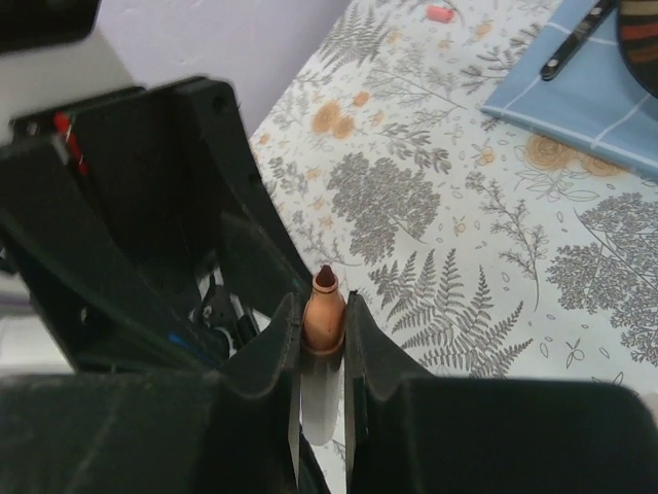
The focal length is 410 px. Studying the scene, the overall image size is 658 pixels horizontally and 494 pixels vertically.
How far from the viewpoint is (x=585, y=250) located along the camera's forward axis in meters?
0.282

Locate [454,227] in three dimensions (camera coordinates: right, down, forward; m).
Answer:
(0.110, -0.021, 0.352)

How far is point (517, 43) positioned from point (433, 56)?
0.088 m

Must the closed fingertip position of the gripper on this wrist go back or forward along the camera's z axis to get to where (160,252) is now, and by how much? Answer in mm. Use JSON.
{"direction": "forward", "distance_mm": 19}

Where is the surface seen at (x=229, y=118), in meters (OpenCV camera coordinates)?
(-0.040, -0.053, 0.160)

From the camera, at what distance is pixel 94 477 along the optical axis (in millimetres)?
30

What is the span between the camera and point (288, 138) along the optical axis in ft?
1.809

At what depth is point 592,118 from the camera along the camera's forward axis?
0.961 ft

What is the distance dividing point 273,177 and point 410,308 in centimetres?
28.2

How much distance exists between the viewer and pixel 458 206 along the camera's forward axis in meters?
0.356

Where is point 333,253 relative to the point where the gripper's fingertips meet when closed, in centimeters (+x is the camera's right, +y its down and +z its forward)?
(0.6, -1.7, 28.7)

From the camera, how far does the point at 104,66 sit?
148mm

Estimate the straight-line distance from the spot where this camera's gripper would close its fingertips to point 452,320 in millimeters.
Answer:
210

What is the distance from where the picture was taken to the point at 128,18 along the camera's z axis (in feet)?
1.590

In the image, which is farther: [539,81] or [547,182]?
[539,81]

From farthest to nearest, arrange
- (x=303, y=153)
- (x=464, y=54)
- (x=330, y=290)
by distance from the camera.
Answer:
(x=303, y=153)
(x=464, y=54)
(x=330, y=290)

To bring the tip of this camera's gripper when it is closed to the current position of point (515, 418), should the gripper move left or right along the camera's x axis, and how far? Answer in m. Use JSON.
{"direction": "right", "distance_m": 0.017}

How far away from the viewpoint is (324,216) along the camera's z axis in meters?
0.462

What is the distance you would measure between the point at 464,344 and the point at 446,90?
0.248m

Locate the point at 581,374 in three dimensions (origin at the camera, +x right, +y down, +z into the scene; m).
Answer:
(0.166, 0.080, 0.263)

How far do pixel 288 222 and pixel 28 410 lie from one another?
47.0 cm

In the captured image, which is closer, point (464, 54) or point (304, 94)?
point (464, 54)

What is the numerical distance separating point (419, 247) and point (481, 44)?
0.209 m

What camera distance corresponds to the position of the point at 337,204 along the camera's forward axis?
0.453 meters

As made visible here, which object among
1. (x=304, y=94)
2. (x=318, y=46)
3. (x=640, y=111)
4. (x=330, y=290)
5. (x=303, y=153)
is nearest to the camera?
(x=330, y=290)

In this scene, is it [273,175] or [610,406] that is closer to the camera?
[610,406]
